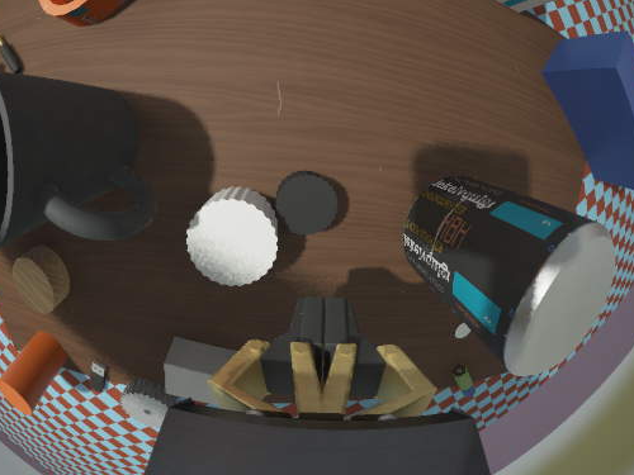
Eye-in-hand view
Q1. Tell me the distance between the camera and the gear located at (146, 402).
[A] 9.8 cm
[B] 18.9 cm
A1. [B]

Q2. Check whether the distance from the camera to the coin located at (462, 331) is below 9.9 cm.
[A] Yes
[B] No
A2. [B]

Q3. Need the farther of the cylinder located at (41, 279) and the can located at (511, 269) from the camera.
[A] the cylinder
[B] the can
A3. [A]

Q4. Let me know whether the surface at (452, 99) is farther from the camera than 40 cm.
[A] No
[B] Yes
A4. [A]

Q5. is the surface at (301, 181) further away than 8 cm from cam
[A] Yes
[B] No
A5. [A]

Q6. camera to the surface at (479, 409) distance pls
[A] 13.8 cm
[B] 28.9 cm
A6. [B]

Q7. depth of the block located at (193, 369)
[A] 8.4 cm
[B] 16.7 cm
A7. [B]

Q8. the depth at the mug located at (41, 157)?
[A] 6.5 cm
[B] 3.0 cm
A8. [A]

